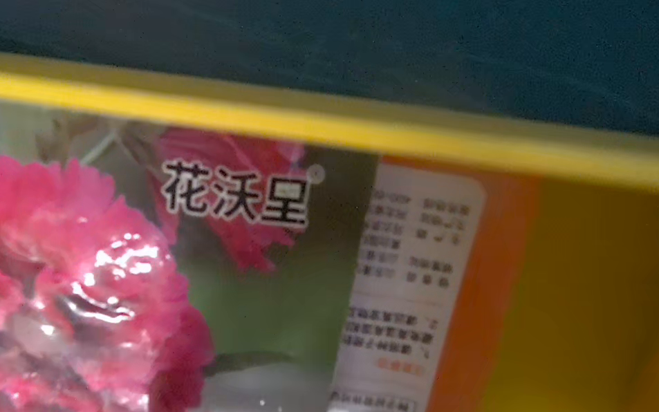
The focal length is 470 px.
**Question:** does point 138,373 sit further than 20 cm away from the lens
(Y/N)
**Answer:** N.

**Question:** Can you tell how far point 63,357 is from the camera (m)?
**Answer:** The camera is 0.090 m from point 63,357.

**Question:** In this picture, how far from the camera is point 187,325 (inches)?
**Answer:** 3.5 in, roughly.

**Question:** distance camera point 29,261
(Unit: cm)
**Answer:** About 8.6 cm.

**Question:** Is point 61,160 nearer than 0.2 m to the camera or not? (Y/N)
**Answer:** Y.

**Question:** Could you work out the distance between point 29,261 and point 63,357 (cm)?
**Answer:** Straight line: 2.1 cm.

